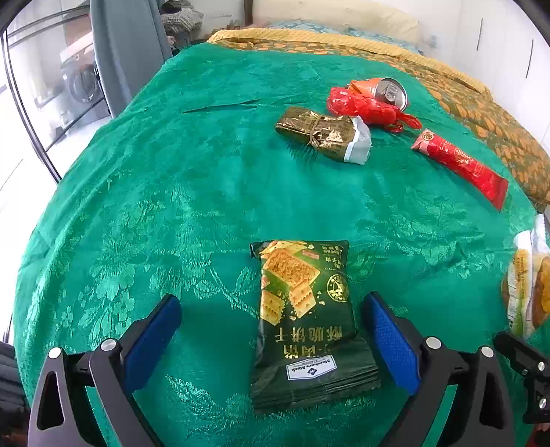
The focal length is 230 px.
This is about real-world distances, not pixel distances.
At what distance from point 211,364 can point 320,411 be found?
0.184 feet

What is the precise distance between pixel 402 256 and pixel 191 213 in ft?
0.467

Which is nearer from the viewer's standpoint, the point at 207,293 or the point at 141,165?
the point at 207,293

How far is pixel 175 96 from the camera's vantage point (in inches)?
11.84

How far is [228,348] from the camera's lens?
9.4cm

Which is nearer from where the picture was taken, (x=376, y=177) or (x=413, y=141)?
(x=376, y=177)

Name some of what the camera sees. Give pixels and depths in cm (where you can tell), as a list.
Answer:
- grey curtain (125,45)
- orange-patterned quilt (493,125)
- orange can (387,89): 22.6 cm
- red plastic bag (360,104): 21.3 cm
- dark green cracker packet (302,314): 9.0 cm
- crumpled gold wrapper (320,133): 18.0 cm

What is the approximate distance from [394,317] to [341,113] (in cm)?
22.3

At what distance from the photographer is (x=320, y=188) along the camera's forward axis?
0.162 m

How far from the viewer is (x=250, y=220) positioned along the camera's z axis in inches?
5.62

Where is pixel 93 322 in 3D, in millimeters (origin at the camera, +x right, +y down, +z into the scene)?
(-113, 59, 94)

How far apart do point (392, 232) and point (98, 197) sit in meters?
0.244

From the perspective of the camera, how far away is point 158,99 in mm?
300

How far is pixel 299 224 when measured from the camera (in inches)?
5.52

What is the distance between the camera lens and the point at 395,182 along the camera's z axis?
0.171 metres

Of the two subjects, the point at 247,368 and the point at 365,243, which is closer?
the point at 247,368

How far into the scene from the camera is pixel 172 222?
5.59 inches

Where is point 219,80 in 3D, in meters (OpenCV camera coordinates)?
(-0.100, -0.262, 0.342)
